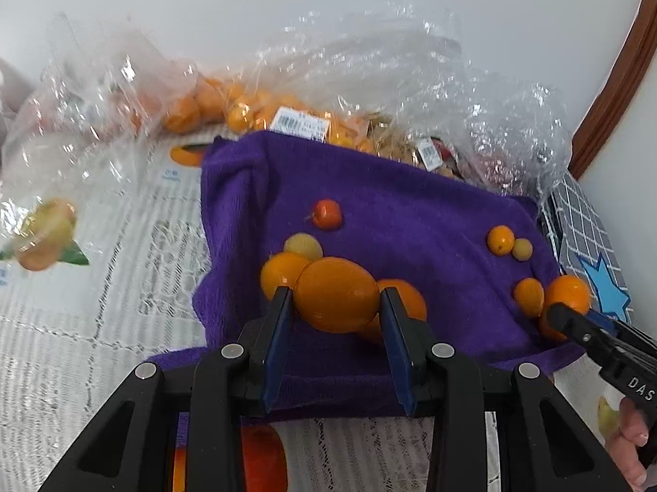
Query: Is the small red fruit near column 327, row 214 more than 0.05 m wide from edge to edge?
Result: No
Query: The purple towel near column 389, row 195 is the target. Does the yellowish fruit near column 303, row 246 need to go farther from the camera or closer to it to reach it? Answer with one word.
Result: farther
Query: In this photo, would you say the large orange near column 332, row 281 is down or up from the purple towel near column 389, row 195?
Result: down
